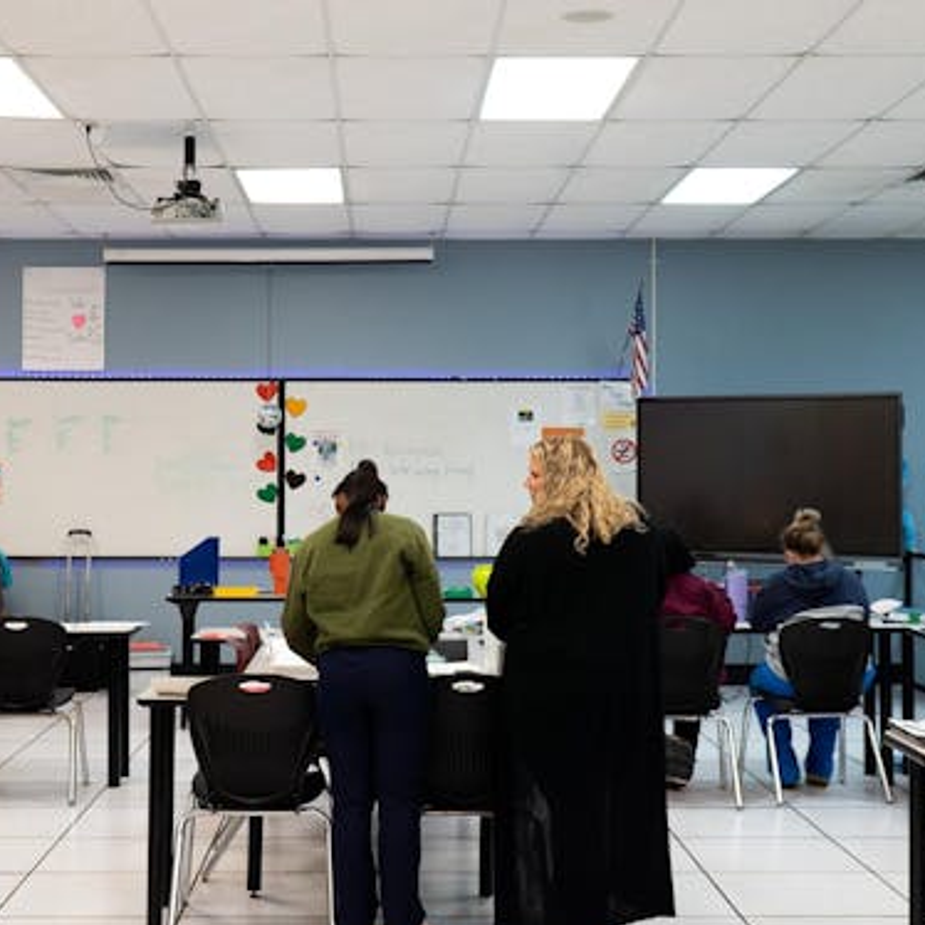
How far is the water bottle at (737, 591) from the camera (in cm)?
825.8
